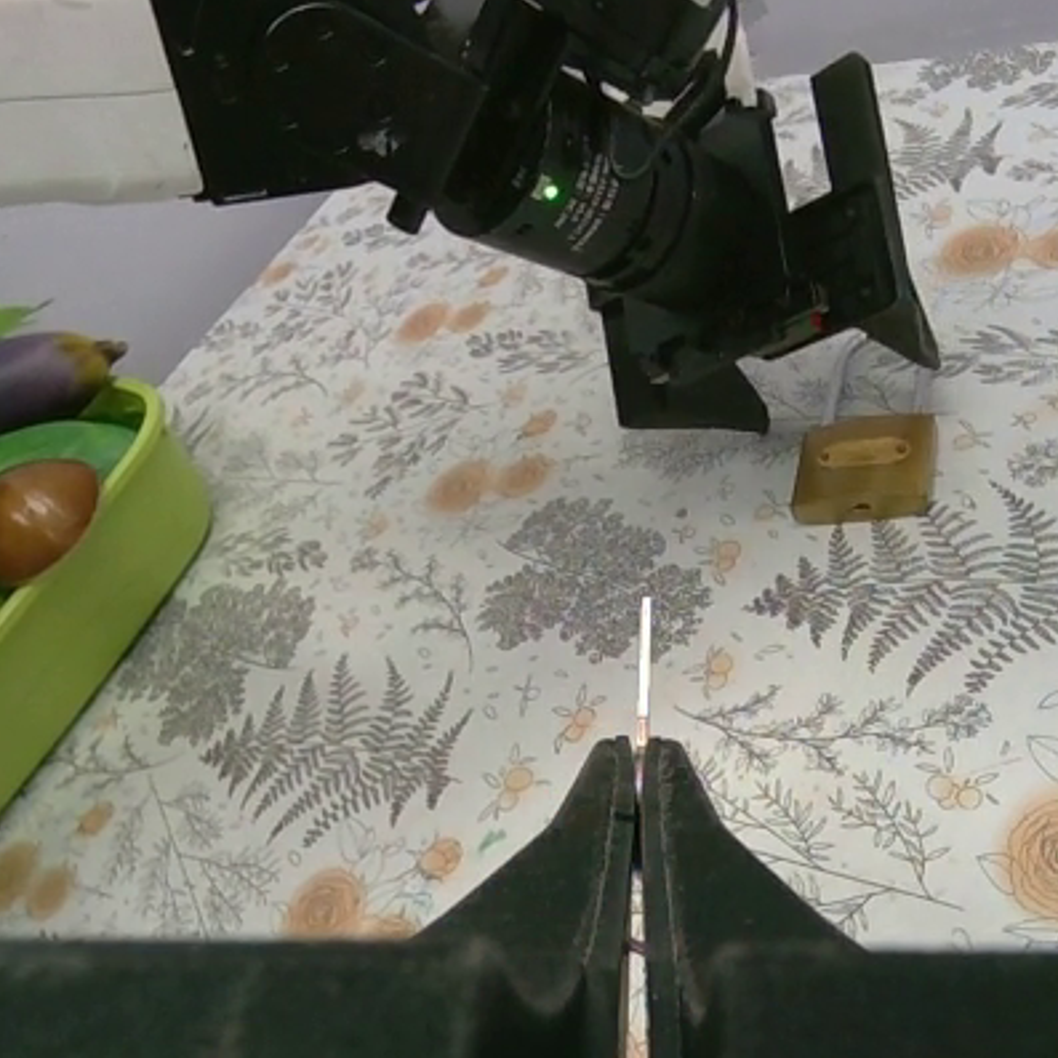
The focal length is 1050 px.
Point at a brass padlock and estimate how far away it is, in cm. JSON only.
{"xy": [867, 470], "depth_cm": 42.7}
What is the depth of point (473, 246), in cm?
72.2
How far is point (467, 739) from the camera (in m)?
0.45
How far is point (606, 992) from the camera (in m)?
0.07
